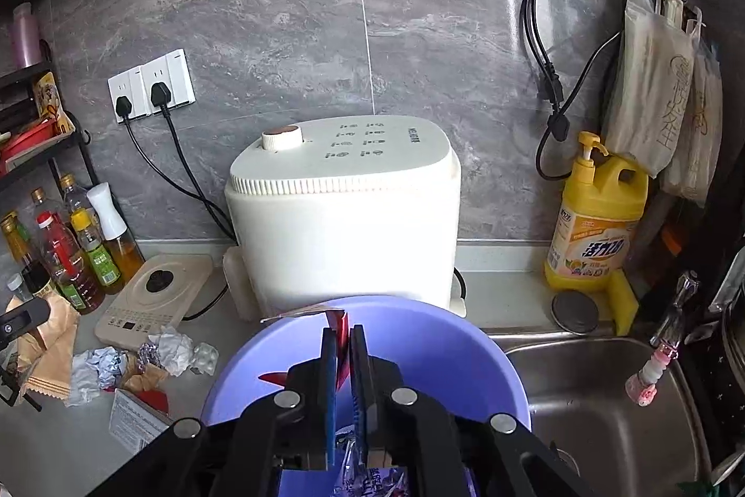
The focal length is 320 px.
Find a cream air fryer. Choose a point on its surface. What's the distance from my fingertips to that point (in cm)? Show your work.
Where the fingertips would meet: at (338, 340), depth ≈ 12.9 cm
Cream air fryer: at (340, 207), depth ≈ 21.9 cm
Ahead = object depth − fingertip depth = 21.9 − 12.9 = 9.0 cm
Right of the fingertips ≈ 0.2 cm
Down from the fingertips ≈ -6.6 cm
Straight-line distance = √(ahead² + right² + down²) = √(9.0² + 0.2² + (-6.6)²) = 11.2 cm
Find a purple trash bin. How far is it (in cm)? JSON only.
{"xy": [446, 357], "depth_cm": 22.0}
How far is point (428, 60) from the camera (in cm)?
34.2
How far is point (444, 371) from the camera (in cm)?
22.6
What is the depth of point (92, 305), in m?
0.509
